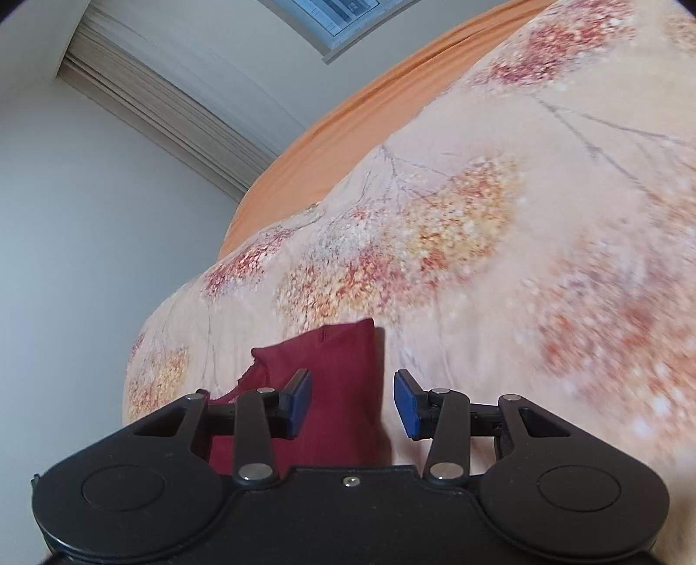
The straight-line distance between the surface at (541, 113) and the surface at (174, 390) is 65.5 cm.
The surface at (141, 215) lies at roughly 178.6 cm from the camera.
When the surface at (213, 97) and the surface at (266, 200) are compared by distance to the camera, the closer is the surface at (266, 200).
